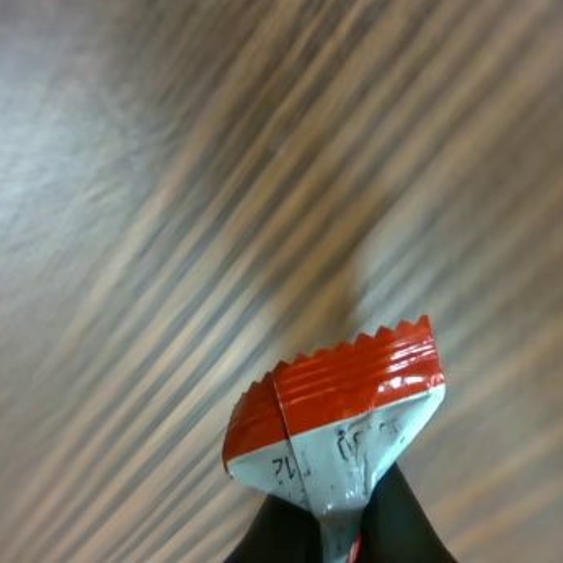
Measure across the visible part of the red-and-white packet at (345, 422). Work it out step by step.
Physical size ≈ 2.2 cm
Edge pixels: (263, 377), (401, 453)
Size in pixels = √((401 - 263)² + (453 - 377)²) = 158 px
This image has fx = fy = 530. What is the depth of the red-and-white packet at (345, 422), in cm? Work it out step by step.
Distance = focal length × physical size / size in pixels = 530 × 2.2 / 158 = 7.4 cm
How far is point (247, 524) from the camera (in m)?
0.140
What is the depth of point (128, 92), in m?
0.067
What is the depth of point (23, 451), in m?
0.109
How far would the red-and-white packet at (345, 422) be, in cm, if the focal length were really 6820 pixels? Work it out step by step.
Distance = focal length × physical size / size in pixels = 6820 × 2.2 / 158 = 95.0 cm
